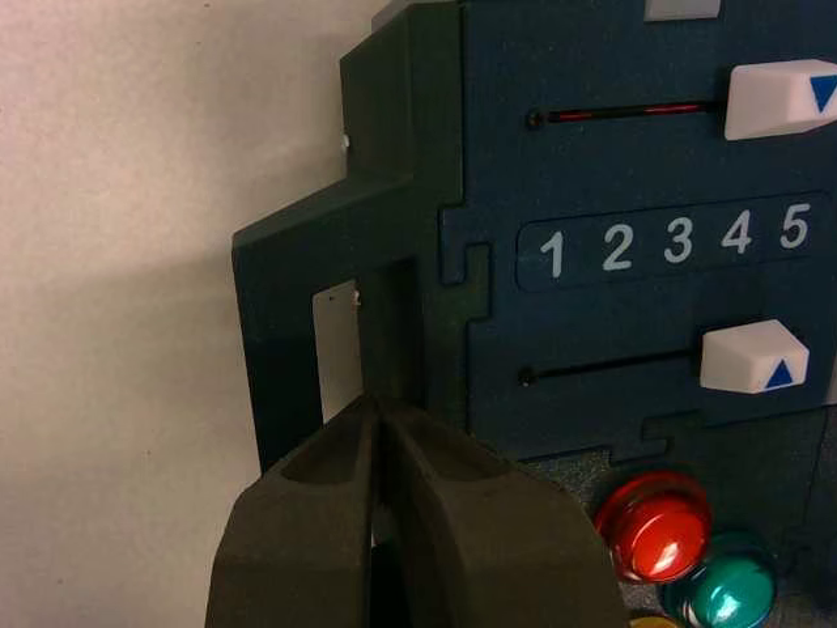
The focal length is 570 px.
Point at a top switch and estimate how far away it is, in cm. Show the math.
Location: (791, 97)
Edges: (787, 61), (794, 133)
Apparent size = √((794 - 787)² + (133 - 61)²) = 72 px
Actual size ≈ 1.6 cm
Depth = focal length × actual size / apparent size = 570 × 1.6 / 72 = 12.7 cm
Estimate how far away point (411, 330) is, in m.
0.146
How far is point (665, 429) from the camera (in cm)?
16.0
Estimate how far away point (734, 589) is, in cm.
16.2
